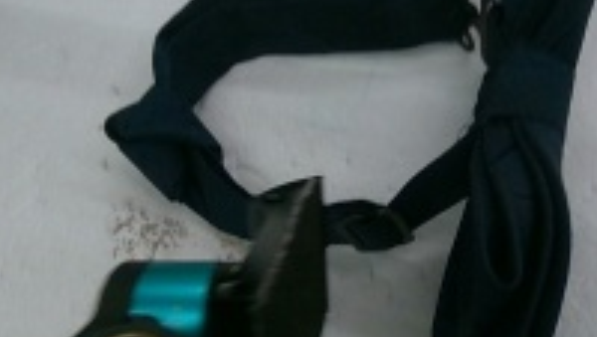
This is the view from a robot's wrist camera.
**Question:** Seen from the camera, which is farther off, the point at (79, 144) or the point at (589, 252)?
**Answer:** point at (79, 144)

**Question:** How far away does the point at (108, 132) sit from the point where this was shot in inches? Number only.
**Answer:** 6.2

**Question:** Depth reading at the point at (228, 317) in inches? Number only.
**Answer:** 2.9

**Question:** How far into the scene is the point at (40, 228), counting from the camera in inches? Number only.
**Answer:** 6.6

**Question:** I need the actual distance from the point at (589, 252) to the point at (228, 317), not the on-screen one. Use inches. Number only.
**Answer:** 3.6

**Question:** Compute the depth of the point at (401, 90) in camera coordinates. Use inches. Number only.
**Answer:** 6.3

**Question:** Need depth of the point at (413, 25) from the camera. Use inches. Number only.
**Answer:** 6.3

